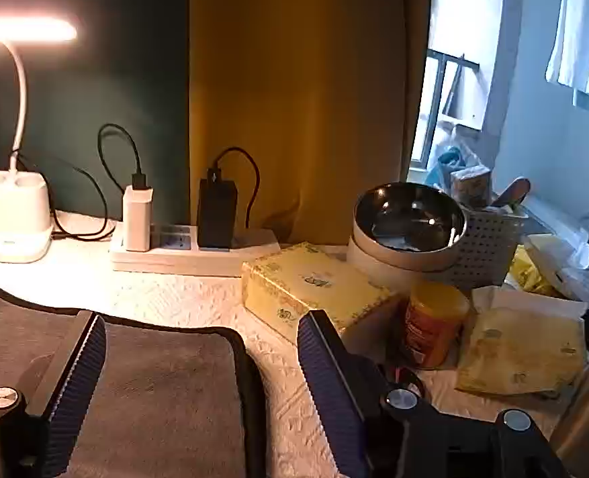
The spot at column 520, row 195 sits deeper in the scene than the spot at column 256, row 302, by 6.9 centimetres.
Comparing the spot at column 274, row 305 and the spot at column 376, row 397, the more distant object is the spot at column 274, row 305.
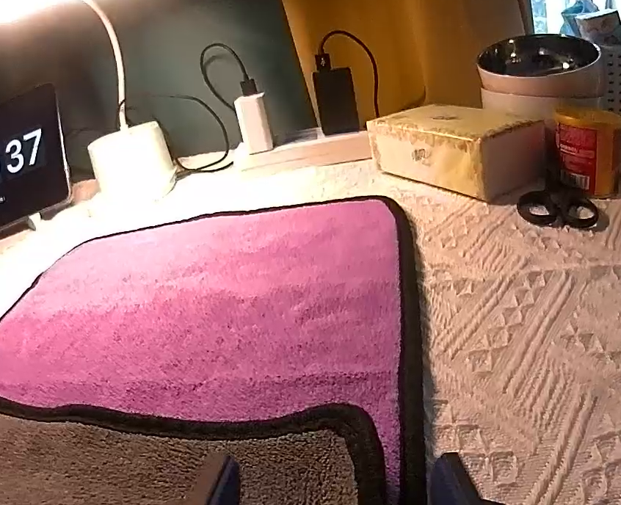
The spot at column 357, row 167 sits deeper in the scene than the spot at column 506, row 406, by 27.3 centimetres.
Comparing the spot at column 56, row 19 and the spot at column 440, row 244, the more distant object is the spot at column 56, row 19.
